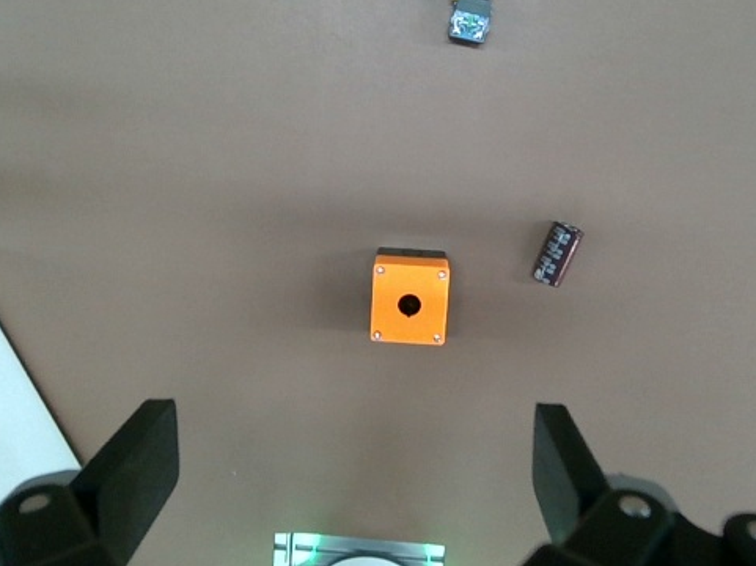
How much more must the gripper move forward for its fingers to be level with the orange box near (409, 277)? 404 mm
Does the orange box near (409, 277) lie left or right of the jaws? right
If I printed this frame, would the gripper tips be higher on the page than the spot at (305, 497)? yes
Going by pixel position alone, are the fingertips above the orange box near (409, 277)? no
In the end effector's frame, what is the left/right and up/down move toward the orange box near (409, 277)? right 22 mm, then down 63 mm
